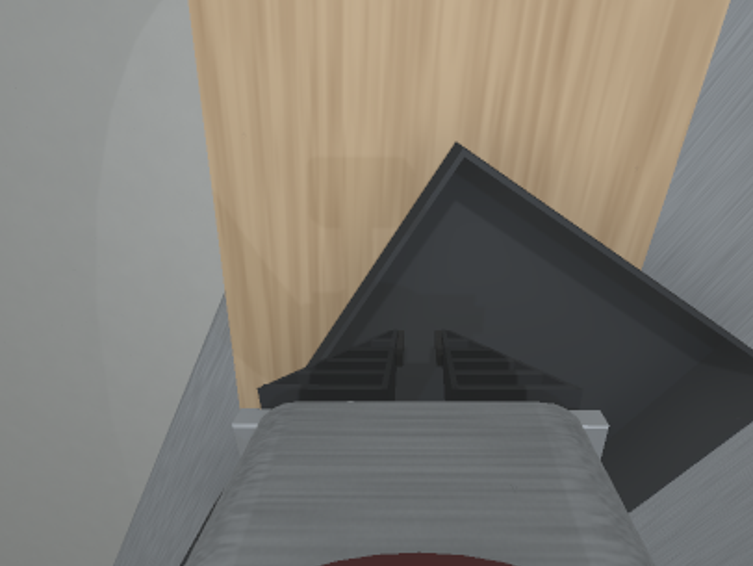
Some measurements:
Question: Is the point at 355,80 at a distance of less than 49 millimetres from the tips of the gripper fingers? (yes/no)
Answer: no

